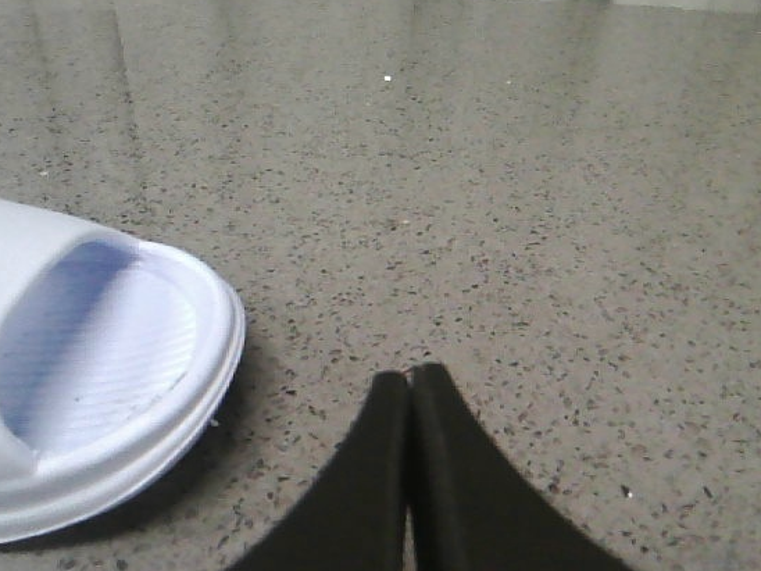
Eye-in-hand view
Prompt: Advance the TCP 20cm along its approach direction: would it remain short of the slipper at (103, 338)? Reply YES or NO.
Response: NO

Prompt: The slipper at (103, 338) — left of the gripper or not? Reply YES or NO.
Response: YES

